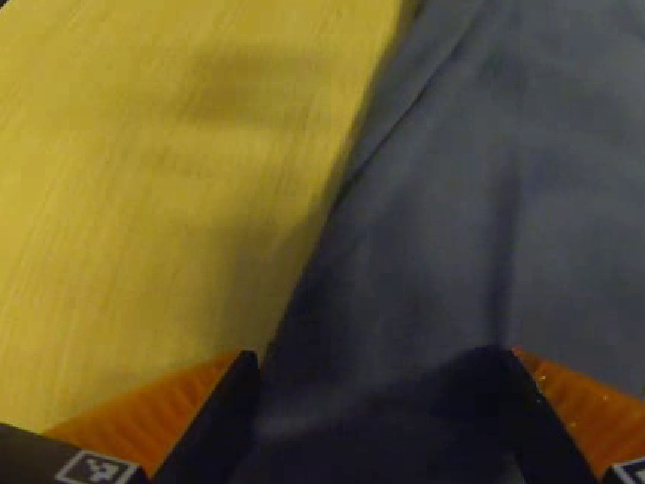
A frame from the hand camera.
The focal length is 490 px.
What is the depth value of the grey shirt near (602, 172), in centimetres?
~17.2 centimetres.
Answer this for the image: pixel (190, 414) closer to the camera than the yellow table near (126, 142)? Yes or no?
Yes.
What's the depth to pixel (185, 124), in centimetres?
~20.8 centimetres.
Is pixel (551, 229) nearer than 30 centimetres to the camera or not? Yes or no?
Yes.
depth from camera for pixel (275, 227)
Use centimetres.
~18.4 centimetres.
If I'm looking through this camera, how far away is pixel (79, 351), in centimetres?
~17.2 centimetres.
